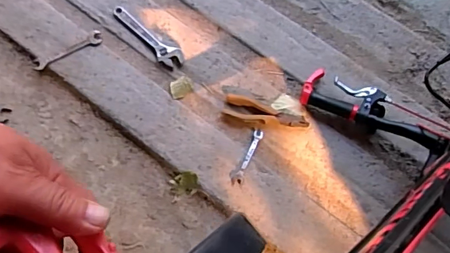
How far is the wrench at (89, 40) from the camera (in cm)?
95.5
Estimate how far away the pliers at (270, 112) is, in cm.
90.2
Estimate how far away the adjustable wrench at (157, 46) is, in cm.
97.8
